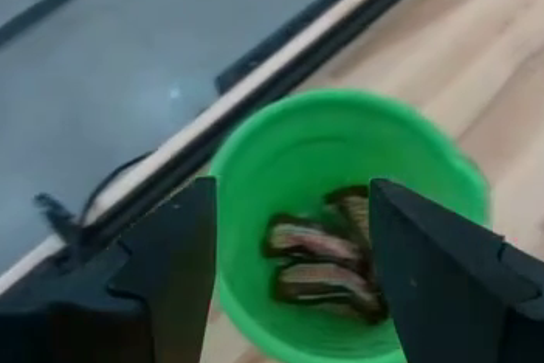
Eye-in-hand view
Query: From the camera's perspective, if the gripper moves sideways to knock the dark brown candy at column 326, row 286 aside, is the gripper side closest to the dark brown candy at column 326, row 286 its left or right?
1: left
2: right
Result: 2
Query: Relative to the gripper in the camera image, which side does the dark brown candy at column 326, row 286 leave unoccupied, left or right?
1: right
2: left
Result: 2
